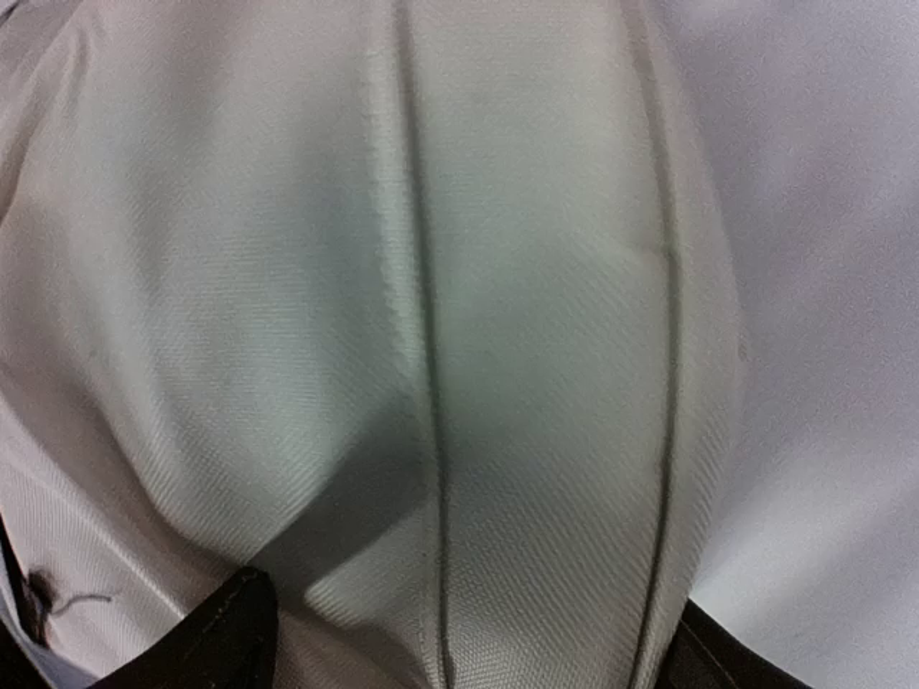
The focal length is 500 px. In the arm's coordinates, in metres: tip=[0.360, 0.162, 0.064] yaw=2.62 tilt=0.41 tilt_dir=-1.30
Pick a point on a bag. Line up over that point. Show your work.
Bag: pixel (432, 287)
Where the gripper would land: (459, 593)
Offset right in the picture ≈ -0.008 m
Offset up in the picture ≈ 0.061 m
Picture right, in the arm's axes = (cos(yaw), sin(yaw)) = (cos(2.62), sin(2.62)) = (-0.867, 0.498)
Picture up, in the arm's axes = (-sin(yaw), cos(yaw)) = (-0.498, -0.867)
Move = offset right × picture right + offset up × picture up = -0.008 × (-0.867, 0.498) + 0.061 × (-0.498, -0.867) = (-0.023, -0.057) m
New position = tip + move = (0.360, 0.162) + (-0.023, -0.057) = (0.337, 0.105) m
Length of the move = √((-0.023)² + (-0.057)²) = 0.061 m
Lined up before the move (within 0.02 m)? 0.061 ≥ 0.02, so no
